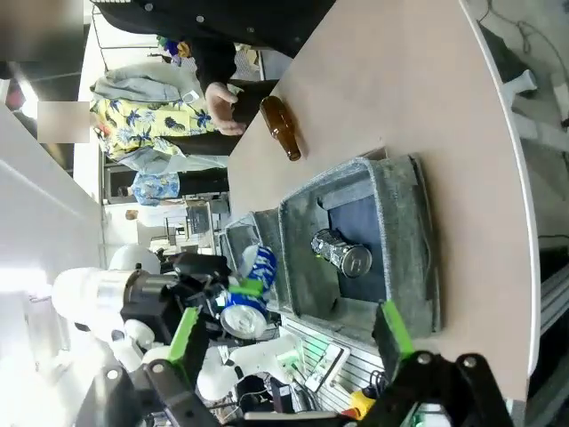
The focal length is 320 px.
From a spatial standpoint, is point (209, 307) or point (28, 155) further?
point (28, 155)

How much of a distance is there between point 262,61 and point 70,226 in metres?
3.339

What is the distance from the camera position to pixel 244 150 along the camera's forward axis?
1.079 metres

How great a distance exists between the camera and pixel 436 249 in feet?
1.131

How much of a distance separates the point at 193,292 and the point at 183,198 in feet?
14.489

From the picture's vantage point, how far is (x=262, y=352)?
1110mm

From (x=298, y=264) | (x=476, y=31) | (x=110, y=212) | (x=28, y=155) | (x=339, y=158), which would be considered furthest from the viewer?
(x=110, y=212)

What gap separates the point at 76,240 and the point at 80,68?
258.2 cm

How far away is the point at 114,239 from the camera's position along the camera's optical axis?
17.322ft

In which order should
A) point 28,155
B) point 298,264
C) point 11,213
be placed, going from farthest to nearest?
1. point 28,155
2. point 11,213
3. point 298,264

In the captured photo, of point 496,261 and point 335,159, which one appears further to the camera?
point 335,159

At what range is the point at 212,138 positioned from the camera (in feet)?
4.428

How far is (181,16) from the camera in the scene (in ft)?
1.712

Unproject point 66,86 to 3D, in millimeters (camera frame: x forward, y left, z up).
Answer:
(3806, 3370, 2057)

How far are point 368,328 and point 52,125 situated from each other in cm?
171.0

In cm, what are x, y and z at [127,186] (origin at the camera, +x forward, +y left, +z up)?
(532.1, 286.2, 61.6)

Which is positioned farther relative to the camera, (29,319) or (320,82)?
(29,319)

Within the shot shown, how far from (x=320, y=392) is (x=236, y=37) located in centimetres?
110.2

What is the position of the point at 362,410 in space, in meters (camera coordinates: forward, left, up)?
(0.664, -0.187, -0.460)

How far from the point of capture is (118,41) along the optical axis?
379.1 cm

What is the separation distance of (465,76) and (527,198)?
0.461 feet

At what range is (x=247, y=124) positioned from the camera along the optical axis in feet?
4.335

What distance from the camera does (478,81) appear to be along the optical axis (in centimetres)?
26.0
